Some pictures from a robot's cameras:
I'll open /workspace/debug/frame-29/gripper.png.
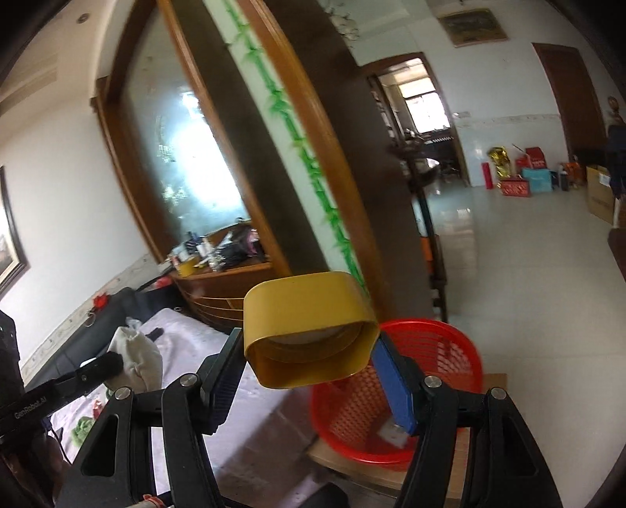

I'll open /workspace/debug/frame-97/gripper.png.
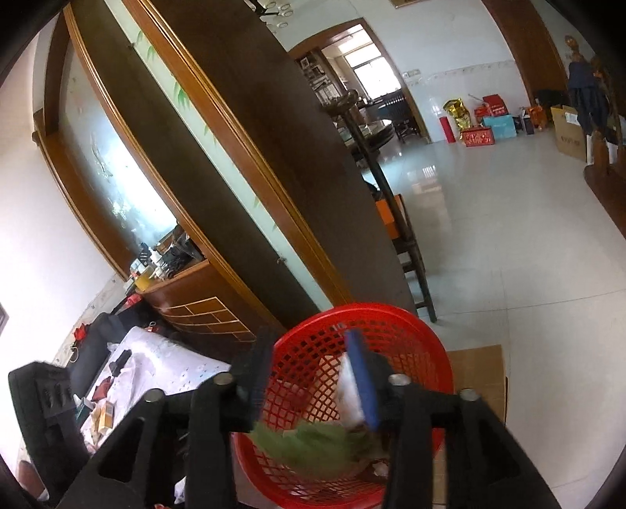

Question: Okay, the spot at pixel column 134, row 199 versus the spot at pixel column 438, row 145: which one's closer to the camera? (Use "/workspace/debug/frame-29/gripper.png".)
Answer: the spot at pixel column 134, row 199

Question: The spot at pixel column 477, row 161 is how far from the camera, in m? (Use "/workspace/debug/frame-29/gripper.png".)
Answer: 2.69 m

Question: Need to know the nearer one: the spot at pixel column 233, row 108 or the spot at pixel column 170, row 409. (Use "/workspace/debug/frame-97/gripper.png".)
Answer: the spot at pixel column 170, row 409

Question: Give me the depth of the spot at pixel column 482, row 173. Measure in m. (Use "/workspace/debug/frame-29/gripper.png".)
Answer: 2.73 m

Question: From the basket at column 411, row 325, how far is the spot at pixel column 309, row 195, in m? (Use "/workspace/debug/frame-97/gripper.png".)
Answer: 0.25 m

